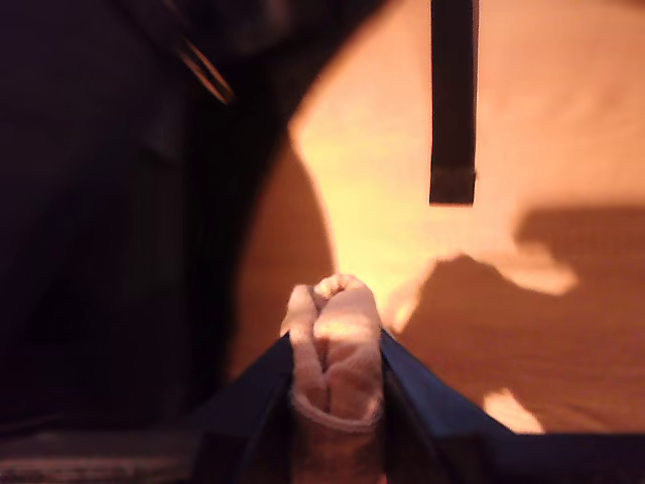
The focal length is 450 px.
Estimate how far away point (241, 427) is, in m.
0.08
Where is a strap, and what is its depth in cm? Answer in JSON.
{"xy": [454, 101], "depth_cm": 30.4}
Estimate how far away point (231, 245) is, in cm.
31.7
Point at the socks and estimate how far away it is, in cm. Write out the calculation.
Pixel: (338, 334)
Opposite edges: (292, 381), (382, 378)
Size in pixels = √((382 − 292)² + (381 − 378)²) = 90 px
Actual size ≈ 2.0 cm
Distance = focal length × actual size / size in pixels = 450 × 2.0 / 90 = 10.0 cm
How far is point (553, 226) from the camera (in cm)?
27.8
